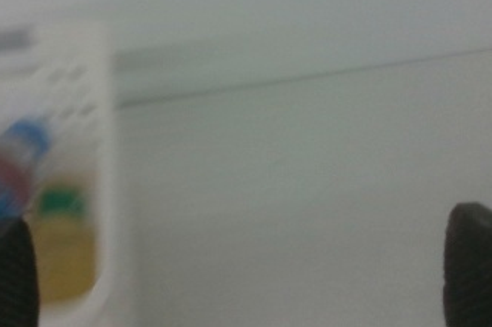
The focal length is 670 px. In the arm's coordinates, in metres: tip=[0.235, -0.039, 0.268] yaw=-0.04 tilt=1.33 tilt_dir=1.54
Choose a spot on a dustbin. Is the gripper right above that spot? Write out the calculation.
Dustbin: pixel (83, 102)
Where the gripper would land: below the picture
Offset right in the picture ≈ -0.112 m
Offset up in the picture ≈ 0.318 m
Picture right, in the arm's axes = (cos(yaw), sin(yaw)) = (cos(-0.04), sin(-0.04)) = (0.999, -0.040)
Picture up, in the arm's axes = (-sin(yaw), cos(yaw)) = (0.040, 0.999)
Move = offset right × picture right + offset up × picture up = -0.112 × (0.999, -0.040) + 0.318 × (0.040, 0.999) = (-0.099, 0.322) m
Target = tip + move = (0.235, -0.039) + (-0.099, 0.322) = (0.136, 0.283) m
Distance to move = √((-0.099)² + 0.322²) = 0.337 m
Lined up (within 0.02 m)? 0.337 ≥ 0.02, so no
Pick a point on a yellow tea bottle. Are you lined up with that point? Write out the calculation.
Yellow tea bottle: pixel (64, 256)
Where the gripper would land: below the picture
Offset right in the picture ≈ -0.117 m
Offset up in the picture ≈ 0.216 m
Picture right, in the arm's axes = (cos(yaw), sin(yaw)) = (cos(-0.04), sin(-0.04)) = (0.999, -0.040)
Picture up, in the arm's axes = (-sin(yaw), cos(yaw)) = (0.040, 0.999)
Move = offset right × picture right + offset up × picture up = -0.117 × (0.999, -0.040) + 0.216 × (0.040, 0.999) = (-0.108, 0.220) m
Target = tip + move = (0.235, -0.039) + (-0.108, 0.220) = (0.127, 0.181) m
Distance to move = √((-0.108)² + 0.220²) = 0.245 m
Lined up (within 0.02 m)? 0.245 ≥ 0.02, so no
